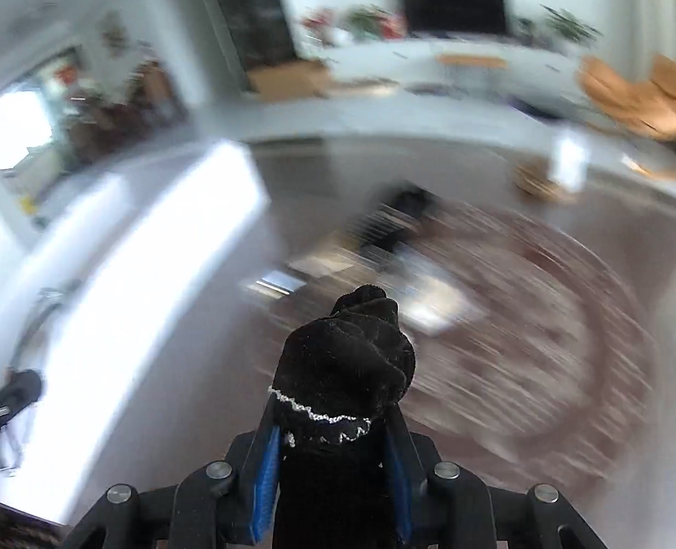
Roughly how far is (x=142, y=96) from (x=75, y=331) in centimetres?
498.1

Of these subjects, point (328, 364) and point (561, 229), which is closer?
point (328, 364)

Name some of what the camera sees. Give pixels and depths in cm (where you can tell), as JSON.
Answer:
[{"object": "table", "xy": [571, 492]}, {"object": "black sock", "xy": [344, 425], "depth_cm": 8.8}]

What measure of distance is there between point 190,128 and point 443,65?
2.733m

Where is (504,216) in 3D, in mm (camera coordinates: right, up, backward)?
(165, 61, -304)

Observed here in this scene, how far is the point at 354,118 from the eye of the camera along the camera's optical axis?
231.0 cm

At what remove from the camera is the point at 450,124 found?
196.2 centimetres

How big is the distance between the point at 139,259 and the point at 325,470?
29.0 cm

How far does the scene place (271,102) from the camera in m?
3.066

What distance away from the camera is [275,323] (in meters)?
0.269

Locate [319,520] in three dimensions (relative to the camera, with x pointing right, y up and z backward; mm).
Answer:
(-5, -67, -74)

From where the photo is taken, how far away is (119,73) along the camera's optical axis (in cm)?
337.6

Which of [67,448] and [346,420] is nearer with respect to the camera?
[346,420]

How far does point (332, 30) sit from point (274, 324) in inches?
134.47

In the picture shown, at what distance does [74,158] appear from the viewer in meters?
3.887

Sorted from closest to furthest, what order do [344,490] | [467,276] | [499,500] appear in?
1. [499,500]
2. [344,490]
3. [467,276]

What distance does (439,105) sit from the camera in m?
2.229

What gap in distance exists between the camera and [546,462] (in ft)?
0.483
